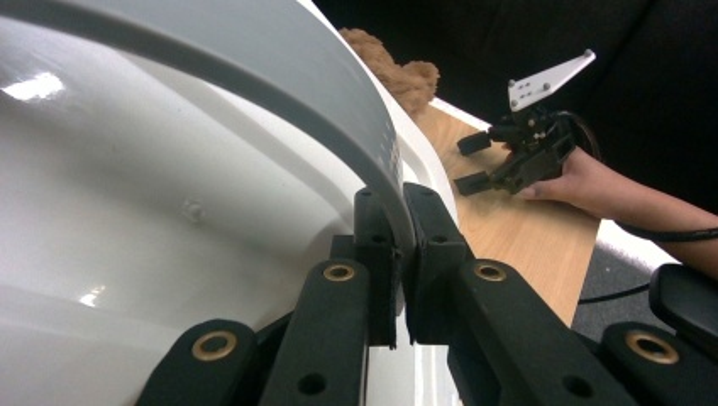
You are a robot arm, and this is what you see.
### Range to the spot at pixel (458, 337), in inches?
2.9 inches.

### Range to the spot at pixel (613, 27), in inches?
38.5 inches.

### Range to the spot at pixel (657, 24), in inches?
36.7 inches.

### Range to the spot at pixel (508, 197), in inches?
18.1 inches.

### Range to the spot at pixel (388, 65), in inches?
16.6 inches.

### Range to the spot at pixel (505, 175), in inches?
15.9 inches.

